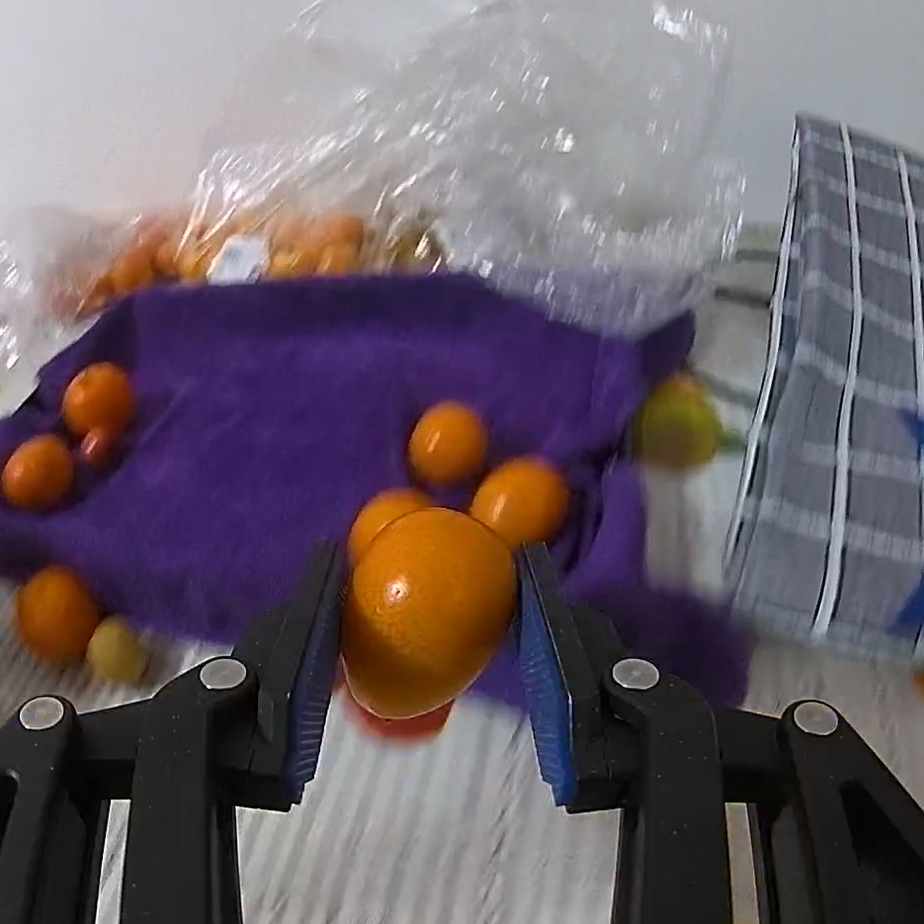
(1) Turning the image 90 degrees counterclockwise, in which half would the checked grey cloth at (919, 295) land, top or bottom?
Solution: Top.
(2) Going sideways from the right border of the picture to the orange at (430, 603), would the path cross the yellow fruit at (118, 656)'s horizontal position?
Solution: No.
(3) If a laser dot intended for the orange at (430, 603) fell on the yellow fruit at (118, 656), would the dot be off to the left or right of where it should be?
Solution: Left.
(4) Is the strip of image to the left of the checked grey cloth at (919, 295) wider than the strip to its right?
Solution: Yes.
